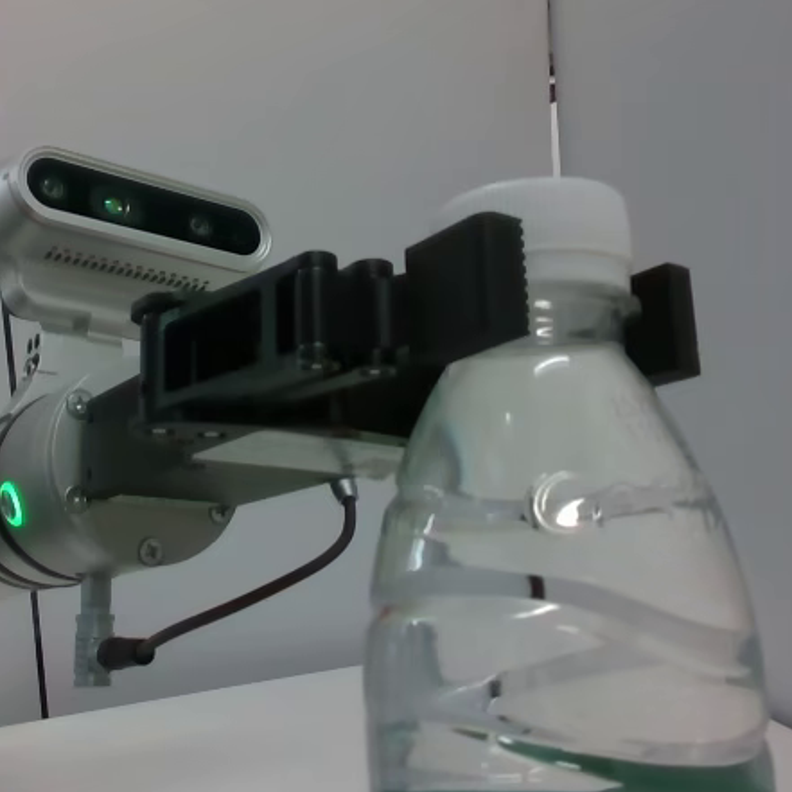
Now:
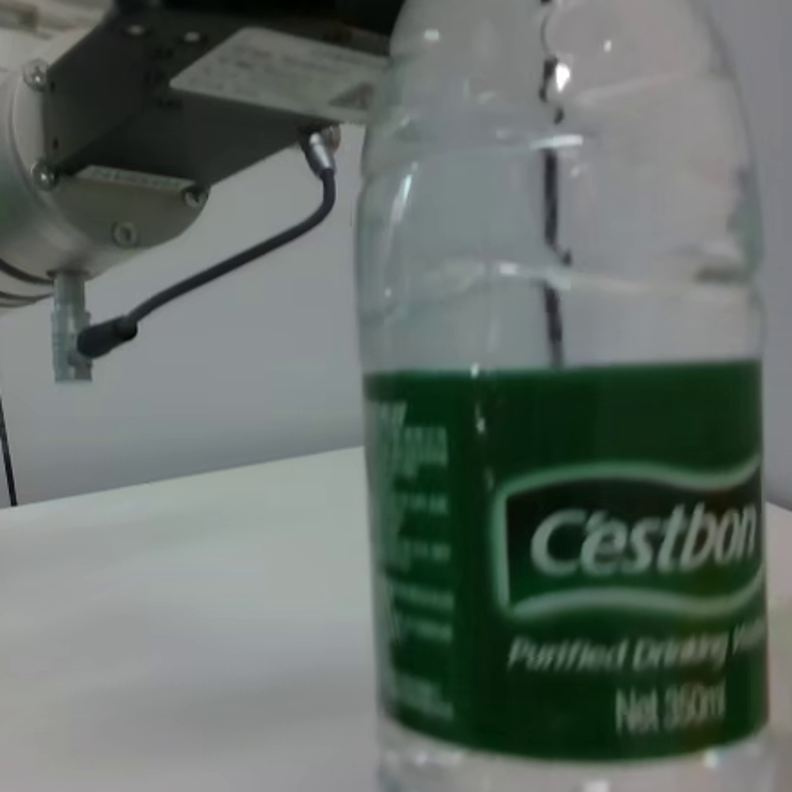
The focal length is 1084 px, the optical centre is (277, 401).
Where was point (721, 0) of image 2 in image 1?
[740, 243]
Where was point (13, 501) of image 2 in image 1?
[44, 713]
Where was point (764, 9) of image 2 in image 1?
[783, 254]
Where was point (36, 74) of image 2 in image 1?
[78, 403]
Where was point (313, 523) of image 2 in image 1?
[343, 749]
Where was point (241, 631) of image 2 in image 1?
out of view
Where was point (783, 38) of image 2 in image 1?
out of view
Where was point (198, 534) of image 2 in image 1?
[226, 758]
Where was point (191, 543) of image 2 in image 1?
[218, 768]
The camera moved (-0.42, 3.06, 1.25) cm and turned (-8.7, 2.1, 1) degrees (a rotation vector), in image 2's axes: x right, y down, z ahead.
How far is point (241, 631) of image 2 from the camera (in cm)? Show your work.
Match in image 1: out of view, so can't triangulate
Estimated depth ≈ 51.4 cm
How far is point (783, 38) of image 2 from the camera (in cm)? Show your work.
Match in image 1: out of view, so can't triangulate
Estimated depth ≈ 57.0 cm
